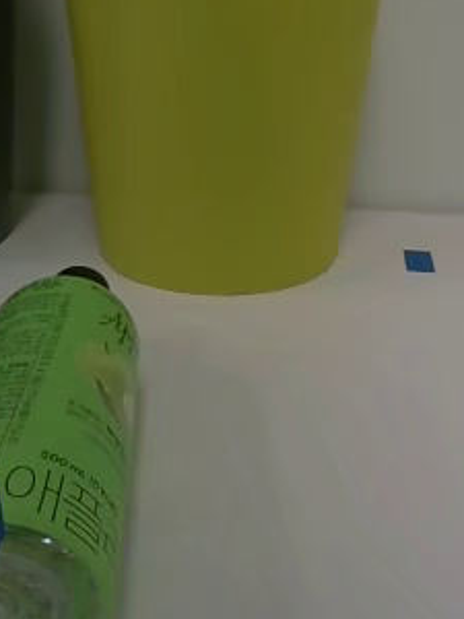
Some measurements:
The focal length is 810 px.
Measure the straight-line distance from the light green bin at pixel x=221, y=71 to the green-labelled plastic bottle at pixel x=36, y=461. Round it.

about 0.25 meters

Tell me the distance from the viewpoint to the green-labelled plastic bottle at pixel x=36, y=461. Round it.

about 0.23 meters

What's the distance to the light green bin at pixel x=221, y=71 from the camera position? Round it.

about 0.42 meters

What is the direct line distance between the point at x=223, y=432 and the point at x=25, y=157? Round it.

about 0.37 meters

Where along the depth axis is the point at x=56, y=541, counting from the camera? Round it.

about 0.21 meters

